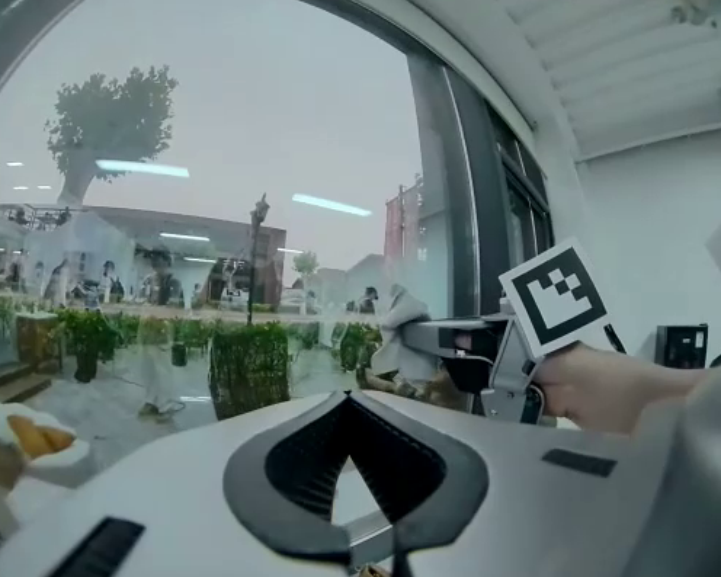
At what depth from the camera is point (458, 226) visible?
0.831 meters

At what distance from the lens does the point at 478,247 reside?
2.508ft

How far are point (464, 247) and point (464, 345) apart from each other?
2.385 feet

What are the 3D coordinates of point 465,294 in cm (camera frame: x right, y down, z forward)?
(39.9, 2.2, 79.4)

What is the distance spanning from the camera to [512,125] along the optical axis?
84.4cm

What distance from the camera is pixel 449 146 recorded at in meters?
0.855

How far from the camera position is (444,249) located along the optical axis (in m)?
0.894

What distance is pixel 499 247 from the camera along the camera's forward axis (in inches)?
27.94

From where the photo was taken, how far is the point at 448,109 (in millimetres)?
847

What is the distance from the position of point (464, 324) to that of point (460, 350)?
0.079 ft

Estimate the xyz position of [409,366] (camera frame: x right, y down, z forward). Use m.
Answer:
(0.053, 0.085, 0.228)

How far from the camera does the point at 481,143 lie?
2.479ft

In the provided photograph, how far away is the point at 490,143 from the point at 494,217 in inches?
13.31

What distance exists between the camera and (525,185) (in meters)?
0.959

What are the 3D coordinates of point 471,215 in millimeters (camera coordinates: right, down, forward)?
(434, -279, 787)
